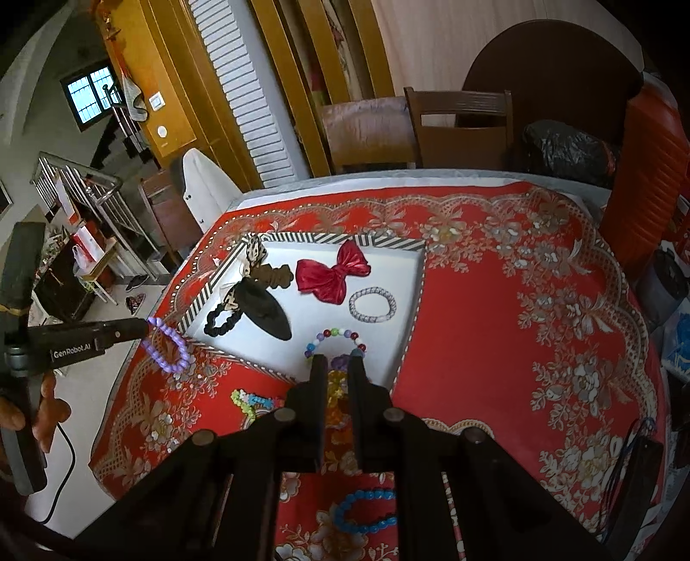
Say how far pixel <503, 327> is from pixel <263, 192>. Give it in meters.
~0.665 meters

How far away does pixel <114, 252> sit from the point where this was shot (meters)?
~1.924 meters

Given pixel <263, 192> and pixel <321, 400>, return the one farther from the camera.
pixel <263, 192>

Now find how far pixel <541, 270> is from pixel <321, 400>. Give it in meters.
~0.384 meters

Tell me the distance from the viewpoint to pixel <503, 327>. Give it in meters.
~0.271 meters

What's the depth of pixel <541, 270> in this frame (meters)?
~0.302 meters

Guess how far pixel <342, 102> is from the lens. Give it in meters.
~0.833 meters

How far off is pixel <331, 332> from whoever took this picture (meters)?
~0.323 meters

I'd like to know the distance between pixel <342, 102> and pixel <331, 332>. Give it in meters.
~0.948 meters

